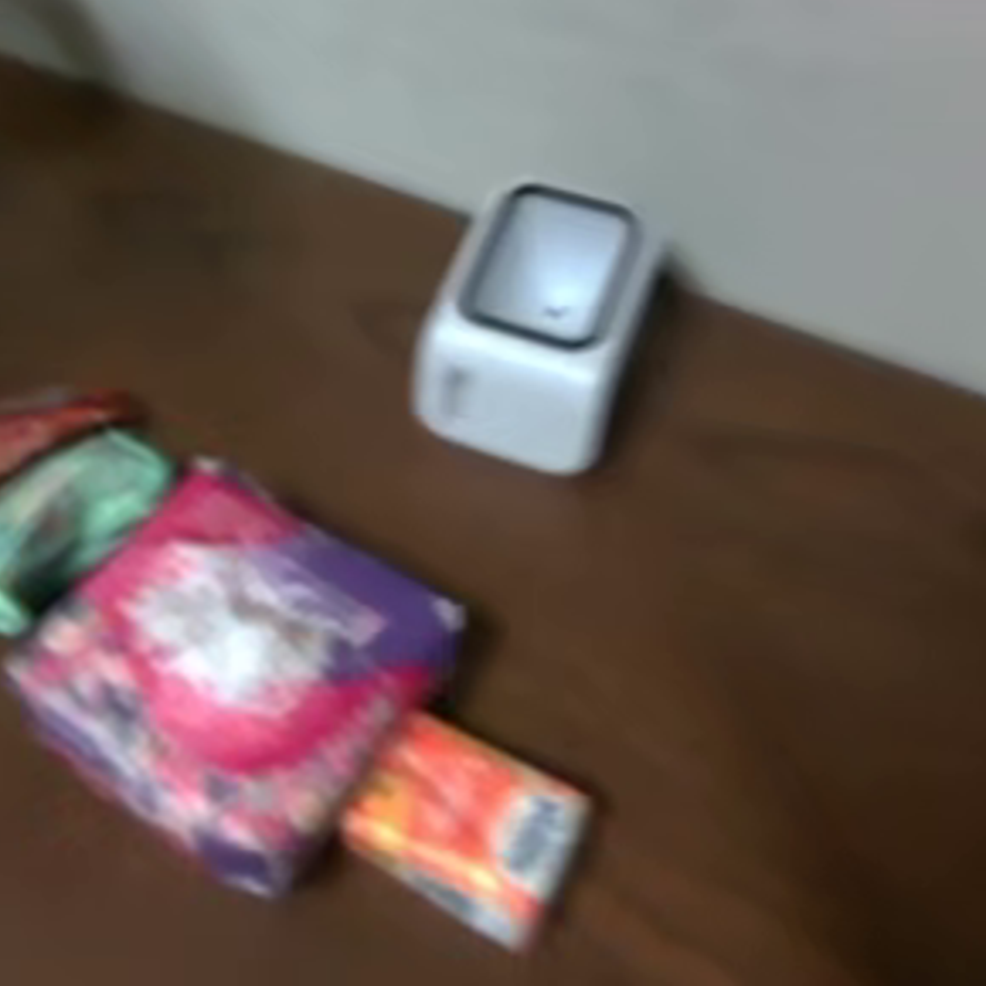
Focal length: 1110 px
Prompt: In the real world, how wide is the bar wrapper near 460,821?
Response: The estimated width of the bar wrapper near 460,821 is 73 mm.

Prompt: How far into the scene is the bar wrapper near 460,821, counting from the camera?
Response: The distance from the camera to the bar wrapper near 460,821 is 380 mm.

